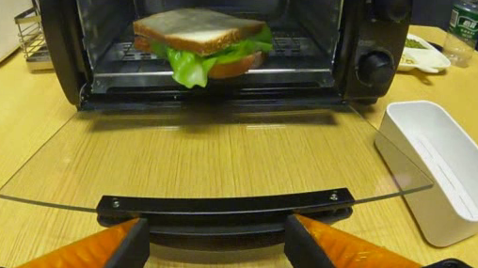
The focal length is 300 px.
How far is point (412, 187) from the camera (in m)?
0.175
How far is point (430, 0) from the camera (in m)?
0.601
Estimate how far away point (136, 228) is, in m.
0.128
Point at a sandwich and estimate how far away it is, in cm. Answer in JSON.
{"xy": [214, 46], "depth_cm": 23.5}
